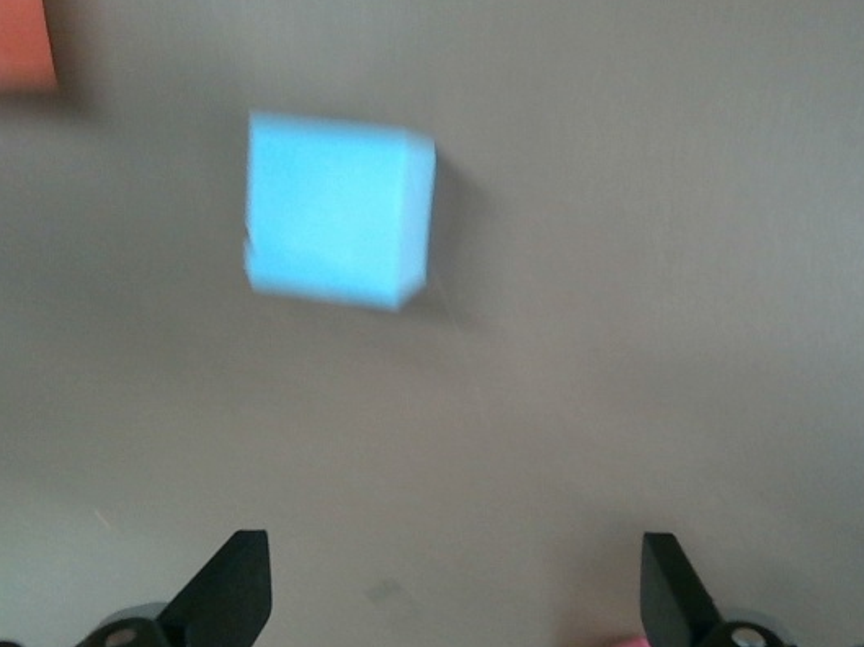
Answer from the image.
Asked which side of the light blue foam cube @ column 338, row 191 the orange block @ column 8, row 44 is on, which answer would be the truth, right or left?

Left

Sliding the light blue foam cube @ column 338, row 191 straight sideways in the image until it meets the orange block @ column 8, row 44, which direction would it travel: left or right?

Left

